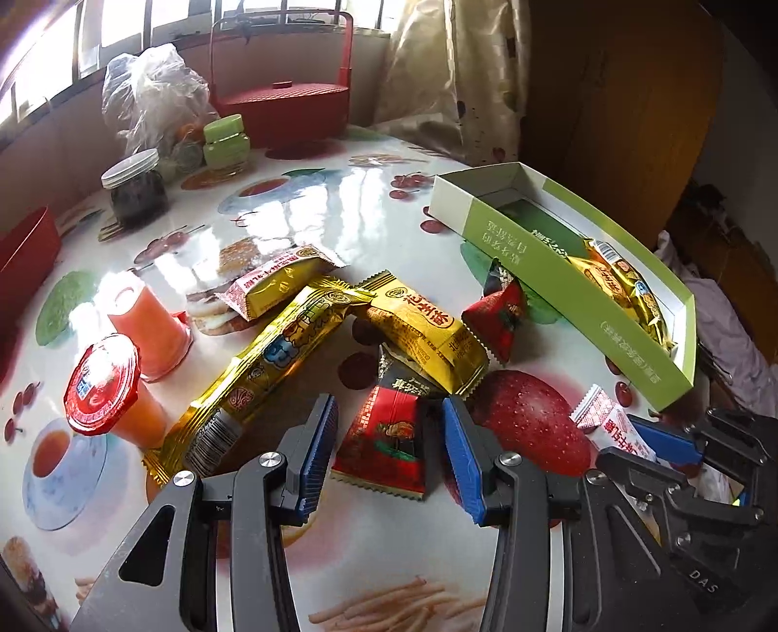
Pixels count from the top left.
Question: If you number the objects in this photo along a horizontal line so that the long gold bar gets a larger number than the gold peanut-crisp packet near (x=428, y=331), do you start counting from the right or left?
A. right
B. left
Answer: A

Question: Suppose a light puff of air blows the long gold bar slightly toward the camera's left. Do the long gold bar and the red wrapper end up closer together or further apart?
A. closer together
B. further apart
Answer: B

Question: When handing tools across in bottom-to-top image order, which of the red wrapper or the gold peanut-crisp packet near (x=428, y=331) passes over first?
A. the red wrapper
B. the gold peanut-crisp packet
Answer: A

